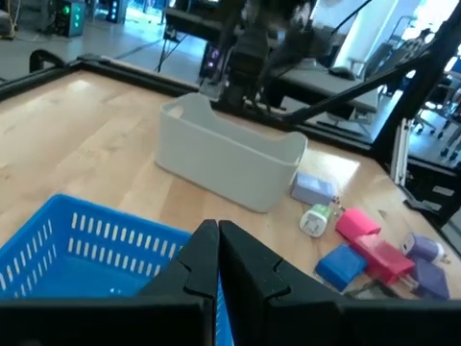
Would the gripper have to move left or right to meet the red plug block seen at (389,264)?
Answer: Right.
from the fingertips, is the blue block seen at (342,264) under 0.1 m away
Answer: No.
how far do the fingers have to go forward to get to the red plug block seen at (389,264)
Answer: About 196 mm.
